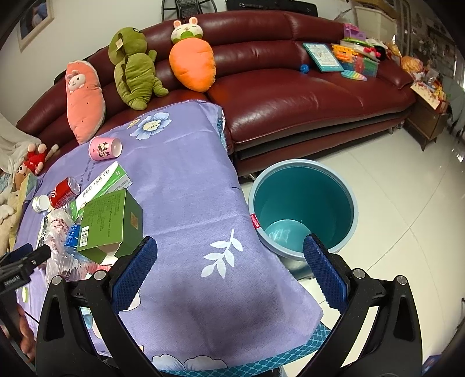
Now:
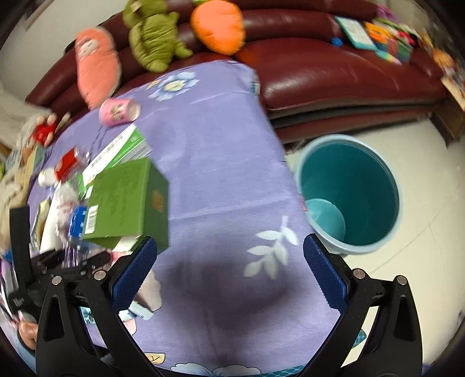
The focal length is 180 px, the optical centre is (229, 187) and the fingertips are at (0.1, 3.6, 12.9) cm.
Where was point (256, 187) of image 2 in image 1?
[212, 208]
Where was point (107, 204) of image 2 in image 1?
[97, 223]
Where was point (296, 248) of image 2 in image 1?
[242, 253]
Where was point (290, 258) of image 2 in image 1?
[237, 261]
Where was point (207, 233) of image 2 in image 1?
[174, 244]
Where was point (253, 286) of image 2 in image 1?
[210, 283]
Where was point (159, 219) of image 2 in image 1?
[136, 234]
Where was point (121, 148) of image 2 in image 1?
[107, 180]
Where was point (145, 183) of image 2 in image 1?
[125, 206]
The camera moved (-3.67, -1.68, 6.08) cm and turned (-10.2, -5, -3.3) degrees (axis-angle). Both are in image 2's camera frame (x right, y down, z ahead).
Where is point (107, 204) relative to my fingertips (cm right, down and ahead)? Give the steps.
In image 1: (97, 223)
Lens distortion: too large to triangulate
Depth ≈ 16.8 cm
Right of the camera ≈ -13.9 cm
Down from the camera ≈ 1.9 cm
Offset = (right, down, depth) − fingertips = (-13.9, 1.9, 16.8) − (0.1, 3.6, 12.9) = (-14.0, -1.7, 3.9) cm
Between the fingers? no
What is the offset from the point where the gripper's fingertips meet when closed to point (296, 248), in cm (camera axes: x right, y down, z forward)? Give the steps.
In image 1: (242, 253)
Lens distortion: too large to triangulate
Depth ≈ 17.4 cm
Right of the camera ≈ 7.1 cm
Down from the camera ≈ 6.6 cm
Offset = (right, down, depth) − fingertips = (7.1, 6.6, 17.4) − (0.1, 3.6, 12.9) = (7.0, 3.0, 4.5) cm
Between the fingers? no
